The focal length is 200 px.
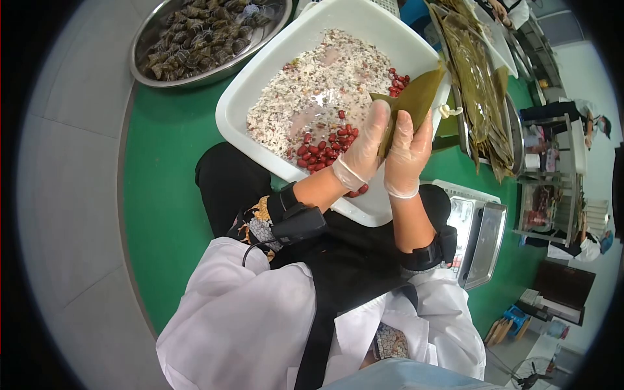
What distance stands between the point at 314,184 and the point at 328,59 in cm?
43.3

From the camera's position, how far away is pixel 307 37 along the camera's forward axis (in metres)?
0.39

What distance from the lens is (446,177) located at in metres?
1.09

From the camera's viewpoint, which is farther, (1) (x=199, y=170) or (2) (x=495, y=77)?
(2) (x=495, y=77)

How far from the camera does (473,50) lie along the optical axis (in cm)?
44.5

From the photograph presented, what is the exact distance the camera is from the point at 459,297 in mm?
234

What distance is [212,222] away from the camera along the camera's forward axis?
34.4 centimetres

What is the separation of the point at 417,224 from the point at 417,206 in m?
0.03

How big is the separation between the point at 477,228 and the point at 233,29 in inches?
52.25

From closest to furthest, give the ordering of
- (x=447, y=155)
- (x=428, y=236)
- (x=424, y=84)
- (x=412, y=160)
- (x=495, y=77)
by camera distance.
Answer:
(x=424, y=84) < (x=412, y=160) < (x=428, y=236) < (x=495, y=77) < (x=447, y=155)

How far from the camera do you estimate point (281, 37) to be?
301mm

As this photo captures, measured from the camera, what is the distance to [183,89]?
633mm

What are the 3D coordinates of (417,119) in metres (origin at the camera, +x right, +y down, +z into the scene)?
(0.118, -0.093, 0.220)

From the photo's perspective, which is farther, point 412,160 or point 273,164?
point 273,164

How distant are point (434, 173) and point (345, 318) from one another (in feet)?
3.57

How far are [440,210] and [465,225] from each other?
19.2 cm

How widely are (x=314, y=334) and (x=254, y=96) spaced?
1.422 ft

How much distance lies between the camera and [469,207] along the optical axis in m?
0.55

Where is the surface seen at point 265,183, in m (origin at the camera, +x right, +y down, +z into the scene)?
(-0.103, -0.016, 0.342)

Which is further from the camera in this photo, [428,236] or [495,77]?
[495,77]

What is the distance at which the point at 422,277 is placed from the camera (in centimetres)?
29.6

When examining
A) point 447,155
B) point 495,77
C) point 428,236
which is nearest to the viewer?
point 428,236

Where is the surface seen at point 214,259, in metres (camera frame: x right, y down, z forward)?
(-0.140, 0.085, 0.217)
